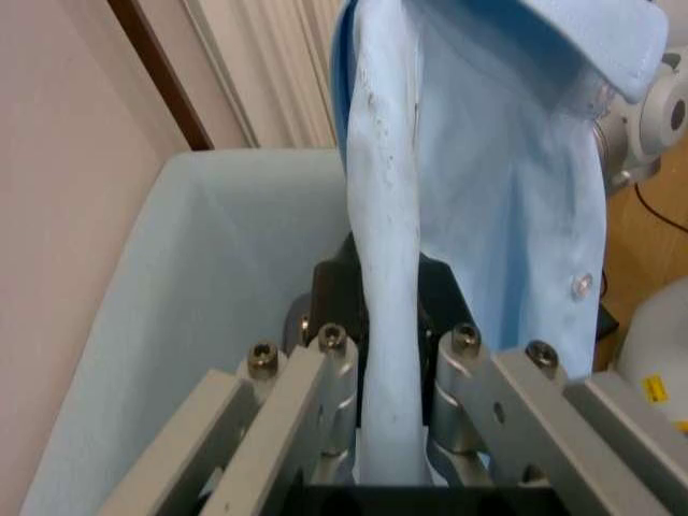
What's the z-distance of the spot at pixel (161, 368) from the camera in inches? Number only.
20.5
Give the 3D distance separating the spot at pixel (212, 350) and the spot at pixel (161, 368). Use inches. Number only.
4.5
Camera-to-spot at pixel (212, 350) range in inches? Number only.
24.8
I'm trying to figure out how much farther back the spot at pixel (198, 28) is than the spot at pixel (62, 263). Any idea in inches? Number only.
20.8
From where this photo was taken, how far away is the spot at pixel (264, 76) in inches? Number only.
44.3
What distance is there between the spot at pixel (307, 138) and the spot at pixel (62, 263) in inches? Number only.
35.5
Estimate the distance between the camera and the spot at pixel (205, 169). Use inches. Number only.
28.2
